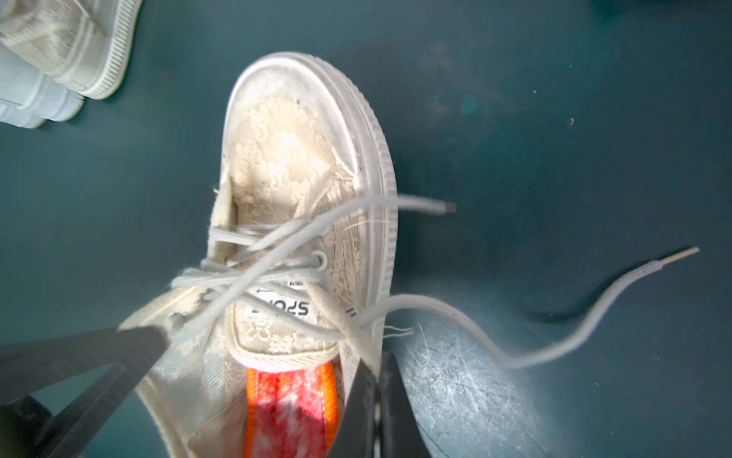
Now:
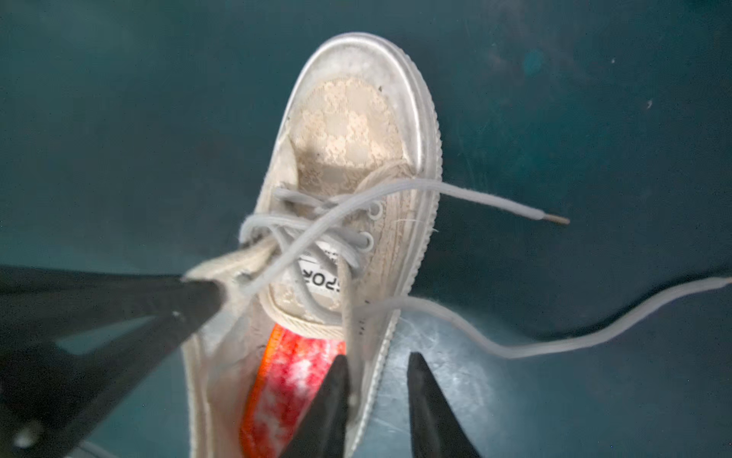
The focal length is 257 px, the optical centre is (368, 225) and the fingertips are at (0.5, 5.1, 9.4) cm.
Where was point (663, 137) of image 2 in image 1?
[589, 147]
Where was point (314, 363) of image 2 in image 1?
[300, 396]
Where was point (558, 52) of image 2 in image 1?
[488, 92]
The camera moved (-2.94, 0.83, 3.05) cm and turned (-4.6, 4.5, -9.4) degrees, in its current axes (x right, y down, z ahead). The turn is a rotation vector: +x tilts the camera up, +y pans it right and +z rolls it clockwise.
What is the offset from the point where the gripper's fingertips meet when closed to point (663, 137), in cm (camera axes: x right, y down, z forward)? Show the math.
In image 1: (589, 147)
Lens distortion: small
With the camera's turn undone = (589, 147) rotated by (4.6, -4.5, 9.4) degrees = (571, 164)
Parallax in x = 571 − 663 = -92 px
Pixels from centre = 571 − 368 = 203 px
Depth = (focal length × move right − pixels from centre × move ahead) / parallax = (257 × (-2.94) − 203 × 3.05) / (-92) = (-755.58 − 619.15) / (-92) = -1374.73 / (-92) = 14.9 cm
Right of the camera ≈ 17.2 cm
Down from the camera ≈ -4.8 cm
From the fingertips = (right, down, depth) − fingertips = (17.2, -4.8, 14.9) − (0.5, 5.1, 9.4) = (16.7, -9.9, 5.5) cm
If I closed now, would that point be between the fingertips? no
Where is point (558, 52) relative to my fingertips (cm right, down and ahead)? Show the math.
In image 1: (488, 92)
Lens distortion: small
With the camera's turn undone = (488, 92) rotated by (4.6, -4.5, 9.4) degrees = (490, 91)
Parallax in x = 490 − 558 = -68 px
Pixels from centre = 490 − 368 = 122 px
Depth = (focal length × move right − pixels from centre × move ahead) / parallax = (257 × (-2.94) − 122 × 3.05) / (-68) = (-755.58 − 372.1) / (-68) = -1127.68 / (-68) = 16.6 cm
Right of the camera ≈ 12.3 cm
Down from the camera ≈ -10.5 cm
From the fingertips = (right, down, depth) − fingertips = (12.3, -10.5, 16.6) − (0.5, 5.1, 9.4) = (11.8, -15.6, 7.2) cm
If I closed now, would that point be between the fingertips? no
